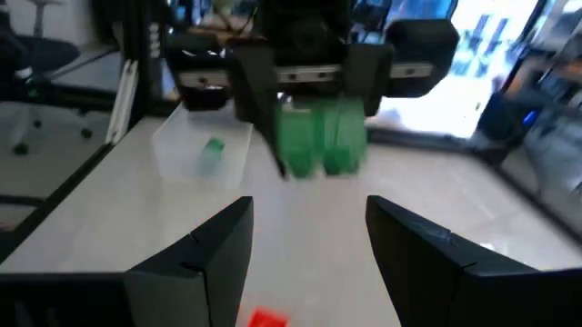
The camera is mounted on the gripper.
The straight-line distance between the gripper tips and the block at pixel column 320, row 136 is 1.6 in.
